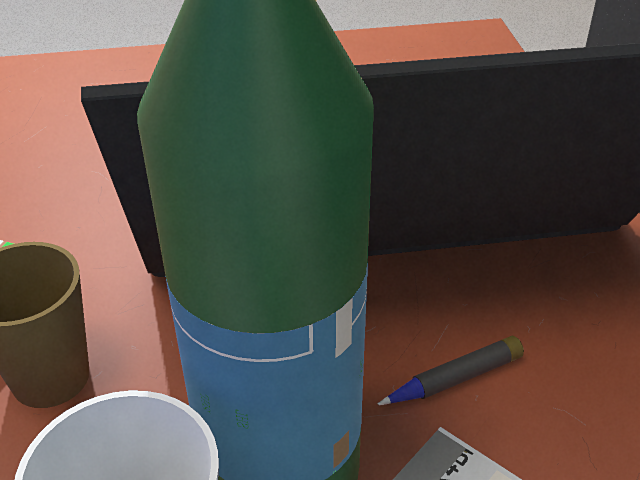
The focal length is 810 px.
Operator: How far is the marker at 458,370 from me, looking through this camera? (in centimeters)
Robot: 48.8 cm.
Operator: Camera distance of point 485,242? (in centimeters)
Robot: 59.1 cm.
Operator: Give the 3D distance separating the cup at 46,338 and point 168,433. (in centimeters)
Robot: 11.9 cm.
